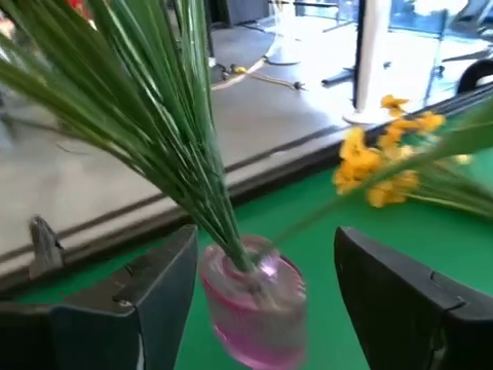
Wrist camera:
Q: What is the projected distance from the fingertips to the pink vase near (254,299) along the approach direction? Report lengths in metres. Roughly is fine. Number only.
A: 0.03
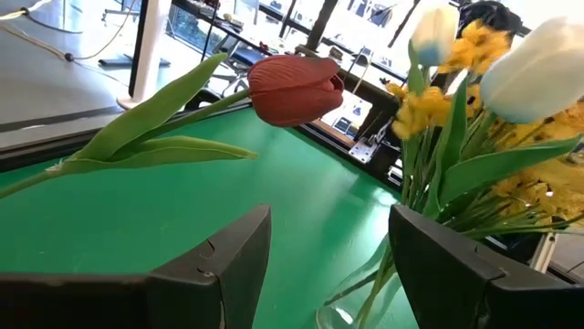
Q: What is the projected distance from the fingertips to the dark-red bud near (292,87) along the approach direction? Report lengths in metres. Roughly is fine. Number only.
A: 0.04
